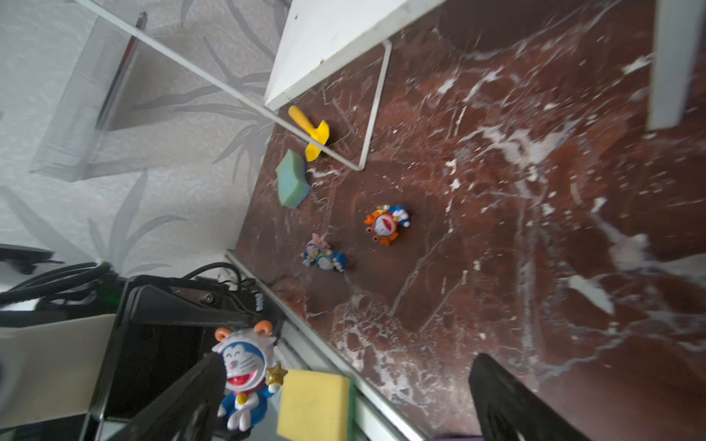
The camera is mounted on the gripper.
Tell me if the tool tip is pointed at the figurine at (383, 222) with no more than 4 cm of miss. (yes/no)
Answer:
no
Please report the distance between the lens and the figurine at (383, 222). [centimeters]
Answer:
28.8
